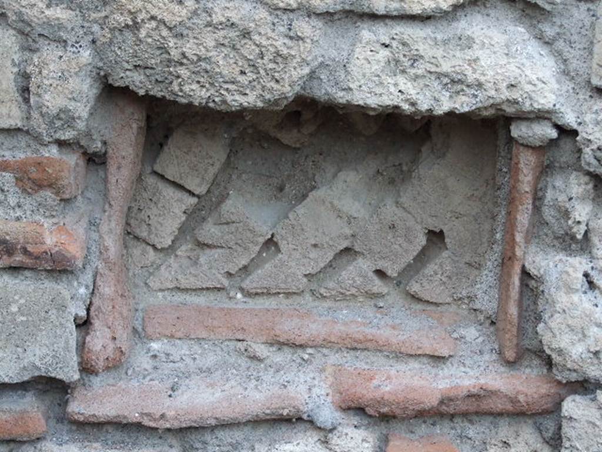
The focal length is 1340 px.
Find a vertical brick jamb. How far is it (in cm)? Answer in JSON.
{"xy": [110, 233], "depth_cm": 153.5}
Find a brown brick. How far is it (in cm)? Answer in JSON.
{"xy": [289, 329], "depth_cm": 158.2}
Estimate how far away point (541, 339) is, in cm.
151.0
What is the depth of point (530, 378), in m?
1.538
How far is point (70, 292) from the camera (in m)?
1.487
